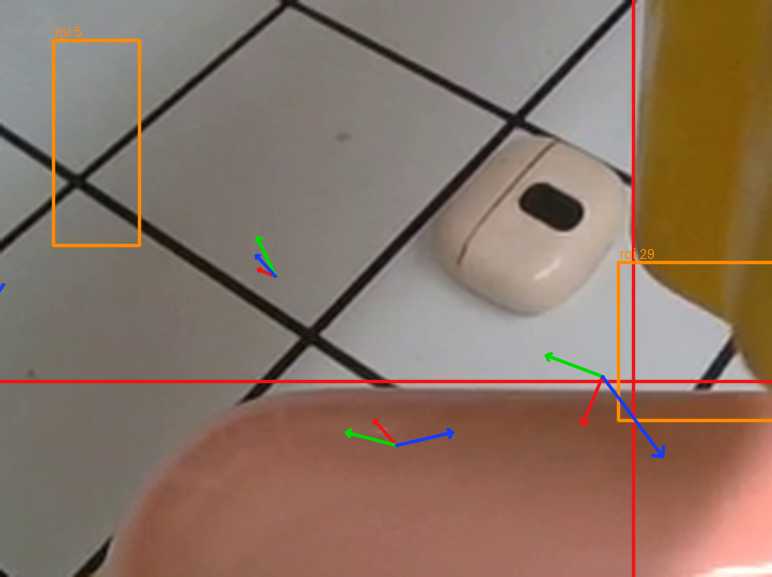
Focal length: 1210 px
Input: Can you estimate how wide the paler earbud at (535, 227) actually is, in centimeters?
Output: 4.4
